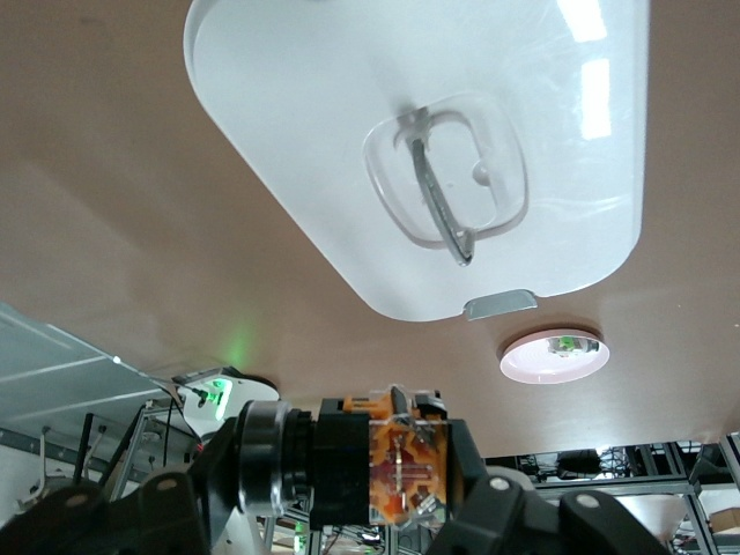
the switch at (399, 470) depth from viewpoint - 132 mm
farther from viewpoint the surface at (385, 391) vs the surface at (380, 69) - the surface at (380, 69)
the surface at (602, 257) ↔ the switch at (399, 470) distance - 291 mm
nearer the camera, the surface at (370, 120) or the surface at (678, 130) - the surface at (370, 120)
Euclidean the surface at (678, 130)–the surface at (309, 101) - 379 mm
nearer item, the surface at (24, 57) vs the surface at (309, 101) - the surface at (309, 101)
